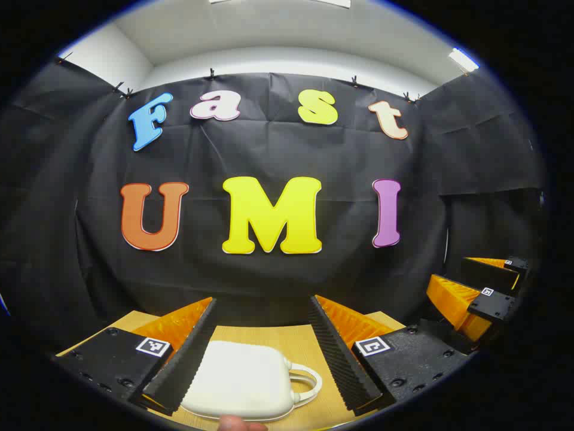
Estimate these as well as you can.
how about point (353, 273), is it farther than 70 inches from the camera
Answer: no
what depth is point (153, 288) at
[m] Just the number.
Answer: 0.593
